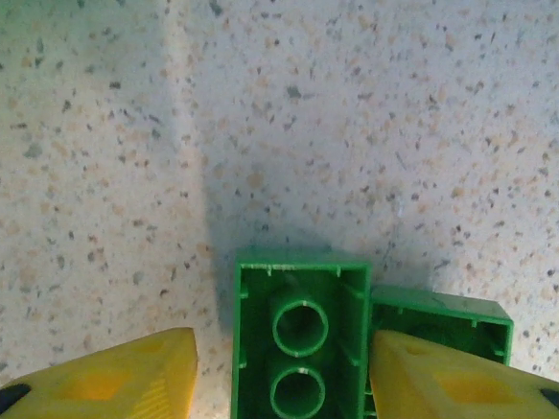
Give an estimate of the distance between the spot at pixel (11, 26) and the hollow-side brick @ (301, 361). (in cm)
Best guess: 11.3 cm.

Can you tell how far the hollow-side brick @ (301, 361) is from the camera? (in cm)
9.0 cm, roughly.

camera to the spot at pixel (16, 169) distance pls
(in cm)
I'd estimate 9.7 cm.

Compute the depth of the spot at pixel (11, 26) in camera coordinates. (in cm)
Depth: 9.6 cm.

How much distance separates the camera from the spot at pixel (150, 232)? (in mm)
Estimated at 102 mm.

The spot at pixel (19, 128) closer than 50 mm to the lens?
no

